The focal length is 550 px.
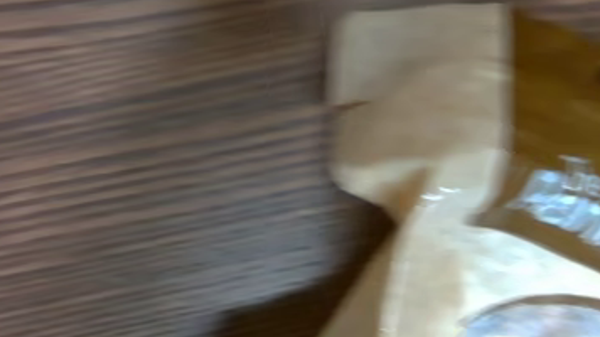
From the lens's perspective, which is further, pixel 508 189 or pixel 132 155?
pixel 132 155

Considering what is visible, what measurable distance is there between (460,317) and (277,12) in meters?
0.094

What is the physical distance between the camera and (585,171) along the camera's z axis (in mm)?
124

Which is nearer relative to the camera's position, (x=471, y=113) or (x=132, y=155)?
(x=471, y=113)

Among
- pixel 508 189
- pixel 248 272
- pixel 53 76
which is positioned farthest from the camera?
pixel 248 272

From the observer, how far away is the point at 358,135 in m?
0.141

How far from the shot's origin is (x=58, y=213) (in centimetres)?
16.2

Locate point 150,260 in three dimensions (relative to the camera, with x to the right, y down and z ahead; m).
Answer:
(-0.043, 0.027, 0.168)

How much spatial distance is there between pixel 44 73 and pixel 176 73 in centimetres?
3.2

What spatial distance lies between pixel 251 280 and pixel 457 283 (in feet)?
0.216

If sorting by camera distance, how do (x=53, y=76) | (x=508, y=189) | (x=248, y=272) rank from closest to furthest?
(x=508, y=189) < (x=53, y=76) < (x=248, y=272)

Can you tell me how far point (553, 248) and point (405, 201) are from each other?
0.131ft

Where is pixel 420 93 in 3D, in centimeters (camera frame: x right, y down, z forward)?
(2.9, -1.8, 13.0)

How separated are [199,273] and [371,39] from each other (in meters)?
0.086

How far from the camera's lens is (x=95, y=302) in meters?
0.172

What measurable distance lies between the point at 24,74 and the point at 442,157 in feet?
0.350

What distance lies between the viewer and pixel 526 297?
13.8 centimetres

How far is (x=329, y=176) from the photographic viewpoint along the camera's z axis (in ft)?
0.531

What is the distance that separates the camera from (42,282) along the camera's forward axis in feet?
0.553

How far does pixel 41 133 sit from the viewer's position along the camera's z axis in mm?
154

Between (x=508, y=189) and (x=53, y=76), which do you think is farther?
(x=53, y=76)

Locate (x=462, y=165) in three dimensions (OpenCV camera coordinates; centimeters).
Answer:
(3.8, -0.1, 12.4)

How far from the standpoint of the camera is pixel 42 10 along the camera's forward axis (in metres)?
0.144
